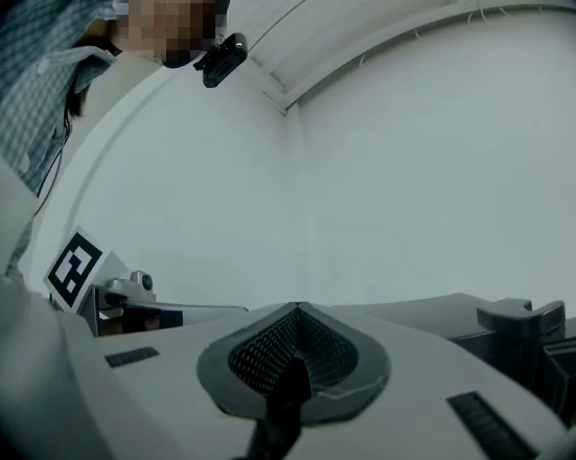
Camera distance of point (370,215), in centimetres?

55.4 cm.

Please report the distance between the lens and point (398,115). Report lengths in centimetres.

53.4 cm.

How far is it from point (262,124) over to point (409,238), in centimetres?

109.8 cm.

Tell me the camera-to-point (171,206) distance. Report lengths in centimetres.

49.9 cm.

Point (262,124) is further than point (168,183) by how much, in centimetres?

46.9 cm.

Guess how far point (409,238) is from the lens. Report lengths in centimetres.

43.5 cm.

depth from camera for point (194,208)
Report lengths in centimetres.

55.6 cm.

